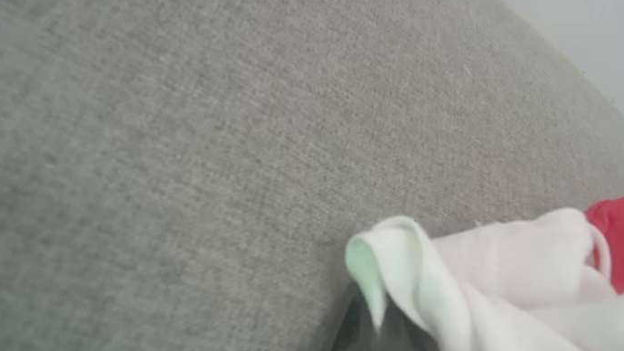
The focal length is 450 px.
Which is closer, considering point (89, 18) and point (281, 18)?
point (89, 18)

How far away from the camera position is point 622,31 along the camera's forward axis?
19.29 inches

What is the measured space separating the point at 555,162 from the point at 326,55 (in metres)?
0.103

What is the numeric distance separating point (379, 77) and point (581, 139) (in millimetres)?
122

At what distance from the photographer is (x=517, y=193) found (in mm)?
138

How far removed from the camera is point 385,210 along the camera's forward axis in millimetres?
107

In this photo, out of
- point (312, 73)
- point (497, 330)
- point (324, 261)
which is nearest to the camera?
point (497, 330)

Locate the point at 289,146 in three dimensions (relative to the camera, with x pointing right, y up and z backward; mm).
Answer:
(-5, 7, -103)

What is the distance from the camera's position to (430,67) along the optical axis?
15.0 cm

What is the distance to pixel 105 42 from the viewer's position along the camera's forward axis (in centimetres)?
9.5

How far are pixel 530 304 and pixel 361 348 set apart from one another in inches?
1.68

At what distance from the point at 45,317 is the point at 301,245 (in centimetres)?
4.4

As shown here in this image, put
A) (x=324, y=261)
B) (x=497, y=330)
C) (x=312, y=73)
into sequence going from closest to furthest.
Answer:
(x=497, y=330) → (x=324, y=261) → (x=312, y=73)

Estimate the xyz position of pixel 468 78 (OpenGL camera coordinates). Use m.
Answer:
(0.058, 0.037, -0.161)

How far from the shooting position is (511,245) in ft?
0.312

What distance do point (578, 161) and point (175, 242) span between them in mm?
170

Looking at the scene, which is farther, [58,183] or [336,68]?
[336,68]

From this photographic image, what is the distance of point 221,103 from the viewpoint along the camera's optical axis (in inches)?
3.96

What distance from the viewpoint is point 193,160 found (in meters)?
0.091

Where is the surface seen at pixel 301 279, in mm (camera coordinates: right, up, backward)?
(-2, -21, -88)

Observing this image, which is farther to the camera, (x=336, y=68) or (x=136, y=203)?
(x=336, y=68)

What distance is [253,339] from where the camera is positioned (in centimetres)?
7.9

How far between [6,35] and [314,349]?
0.078 m
